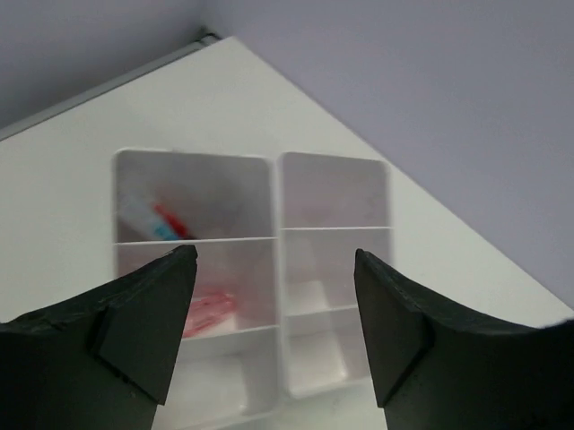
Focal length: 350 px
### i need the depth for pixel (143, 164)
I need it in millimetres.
Close to 200 millimetres.

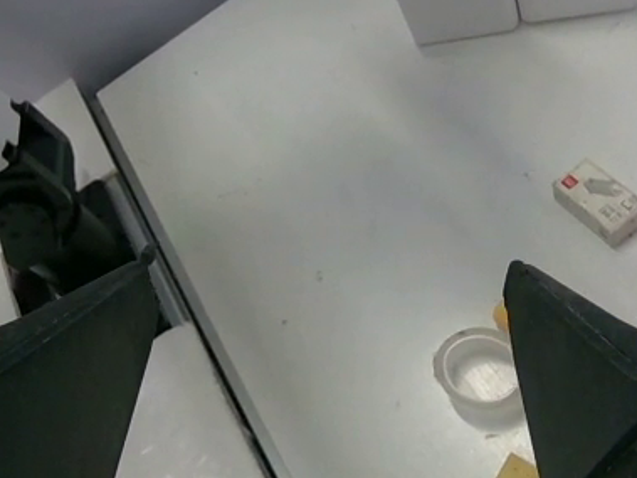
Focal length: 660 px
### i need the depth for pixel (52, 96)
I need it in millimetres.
Close to 743 millimetres.

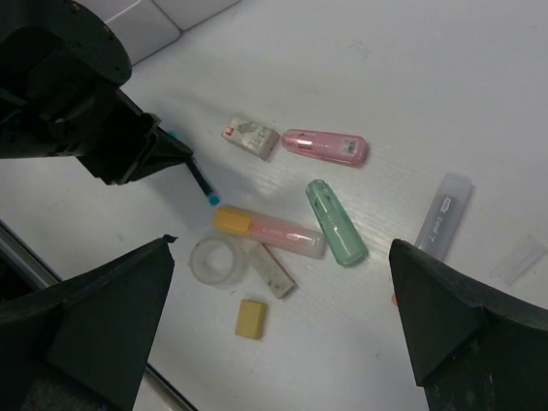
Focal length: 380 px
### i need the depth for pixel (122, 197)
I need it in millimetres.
Close to 463 millimetres.

